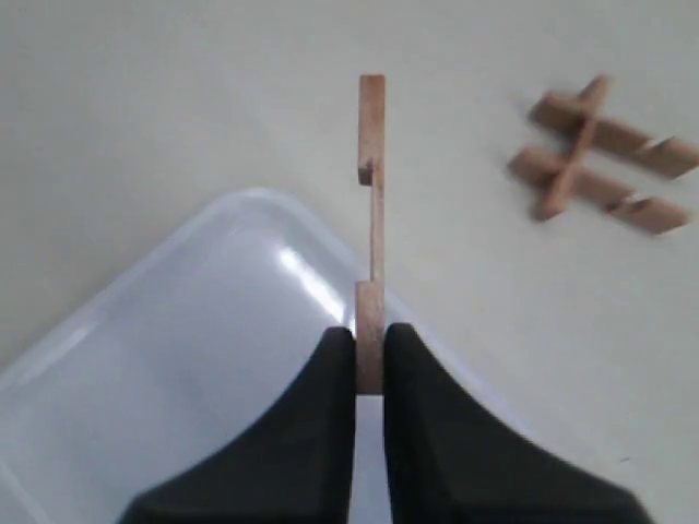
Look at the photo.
Prompt: How far off is the table located at column 164, row 108 from whoever took this picture? Answer in centimetres. Roughly is fine.
Response: About 27 cm.

Prompt: What depth does the camera see the tray located at column 164, row 370 at? Answer in centimetres. Roughly is fine.
Response: About 24 cm.

Prompt: How much distance separates the camera from the point at column 168, row 392? Answer in centimetres. Roughly is fine.
Response: About 23 cm.

